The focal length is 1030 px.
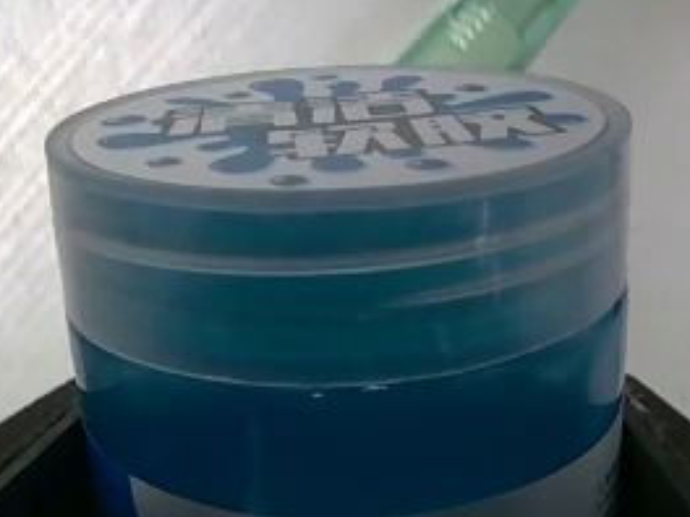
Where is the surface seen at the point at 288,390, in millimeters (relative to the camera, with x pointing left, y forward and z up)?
(5, 90, -12)

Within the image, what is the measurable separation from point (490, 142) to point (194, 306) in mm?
34

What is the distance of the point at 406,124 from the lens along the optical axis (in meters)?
0.111

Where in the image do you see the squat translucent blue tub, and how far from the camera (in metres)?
[343, 296], 0.087 metres

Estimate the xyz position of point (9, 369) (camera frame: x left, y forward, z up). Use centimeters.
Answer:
(8.1, 25.3, -2.7)

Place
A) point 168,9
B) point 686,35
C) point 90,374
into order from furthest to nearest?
point 686,35 > point 168,9 > point 90,374

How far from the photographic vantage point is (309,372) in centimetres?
8.9

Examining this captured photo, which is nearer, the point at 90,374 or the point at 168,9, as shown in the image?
the point at 90,374

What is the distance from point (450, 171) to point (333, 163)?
0.012 meters

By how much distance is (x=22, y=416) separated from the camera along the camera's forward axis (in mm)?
124

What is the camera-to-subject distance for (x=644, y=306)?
27.9 cm

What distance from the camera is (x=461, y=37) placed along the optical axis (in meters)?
0.261

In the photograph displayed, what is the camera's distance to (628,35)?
0.917ft

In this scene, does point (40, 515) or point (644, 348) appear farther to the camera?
point (644, 348)

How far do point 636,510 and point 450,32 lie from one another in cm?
17.2

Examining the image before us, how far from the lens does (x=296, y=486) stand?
0.093 metres

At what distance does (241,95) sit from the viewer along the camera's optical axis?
13.3 centimetres

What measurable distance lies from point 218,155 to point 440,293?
27mm
